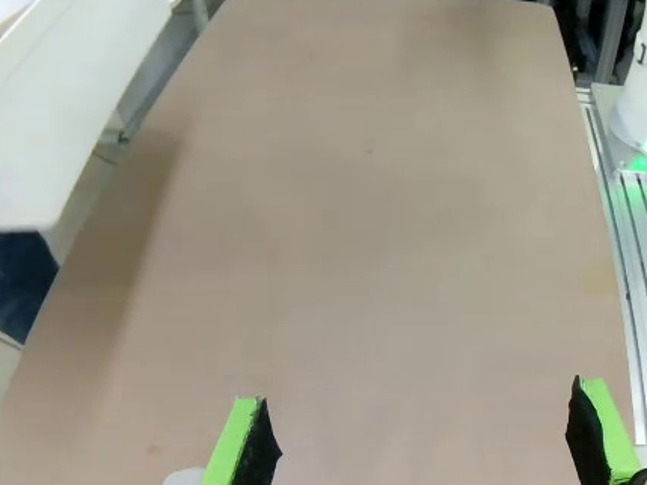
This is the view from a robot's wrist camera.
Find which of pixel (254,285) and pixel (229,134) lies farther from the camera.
When pixel (254,285) and pixel (229,134) are compared by camera distance, the farther is pixel (229,134).

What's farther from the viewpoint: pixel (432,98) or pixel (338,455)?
Measured from the camera, the farther of pixel (432,98) and pixel (338,455) is pixel (432,98).

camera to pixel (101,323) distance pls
The range from the camera to pixel (101,323) is 53.2 centimetres.

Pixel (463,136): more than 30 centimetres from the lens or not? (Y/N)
Y.

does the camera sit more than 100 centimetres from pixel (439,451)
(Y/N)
N.

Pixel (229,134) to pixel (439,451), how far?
In the real scene, pixel (229,134) and pixel (439,451) are separated by 47.4 centimetres, point to point.

